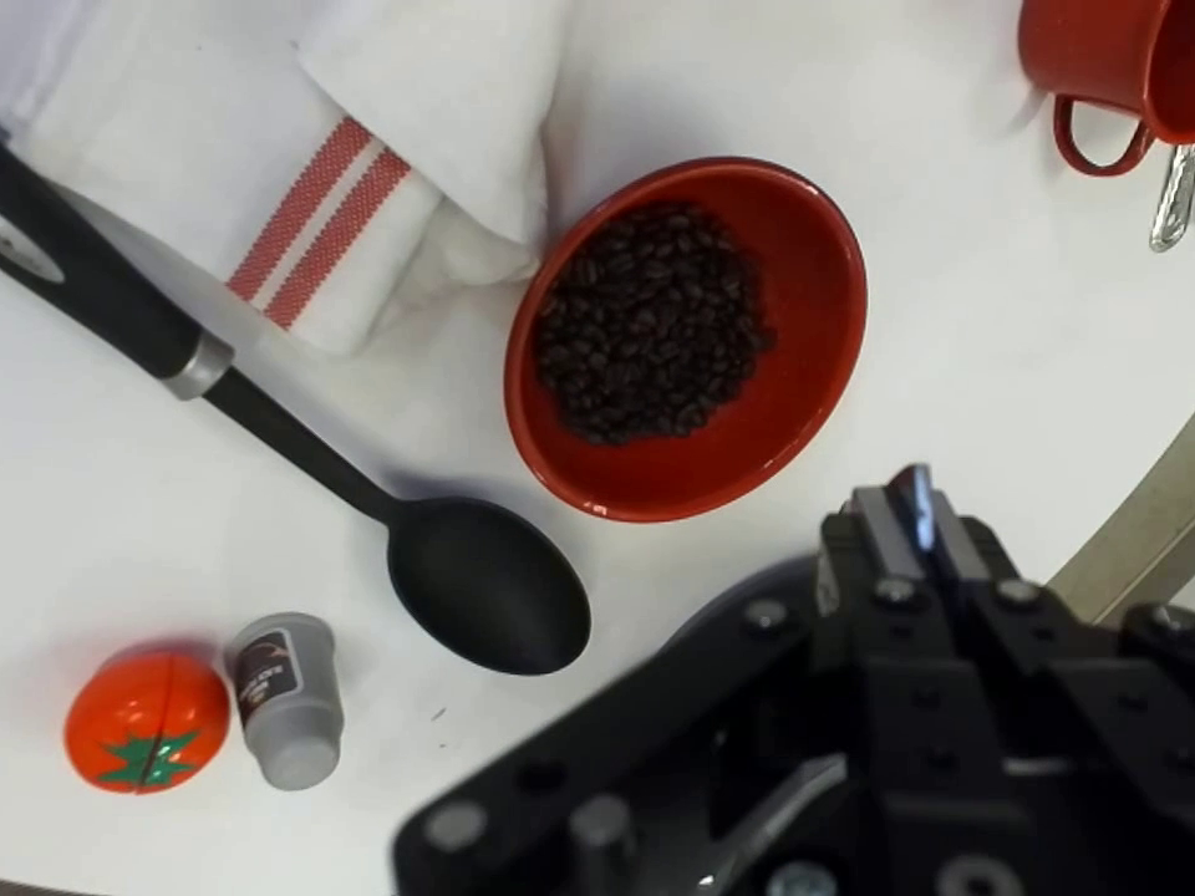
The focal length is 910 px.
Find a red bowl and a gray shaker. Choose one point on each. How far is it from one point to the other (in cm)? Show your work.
Red bowl: pixel (810, 306), depth: about 40.9 cm
Gray shaker: pixel (293, 717), depth: about 38.4 cm
Offset in the image plane: about 28.2 cm
Depth offset = 40.9 - 38.4 = 2.5 cm
Total distance = sqrt(offset in the image plane^2 + depth offset^2) = sqrt(28.2^2 + 2.5^2) = 28.3 cm
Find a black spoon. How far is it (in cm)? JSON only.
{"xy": [308, 452], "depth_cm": 35.9}
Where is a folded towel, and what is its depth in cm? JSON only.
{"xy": [432, 123], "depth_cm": 28.7}
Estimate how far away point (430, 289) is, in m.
0.355
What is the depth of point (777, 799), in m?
0.120
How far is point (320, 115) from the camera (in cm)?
28.9
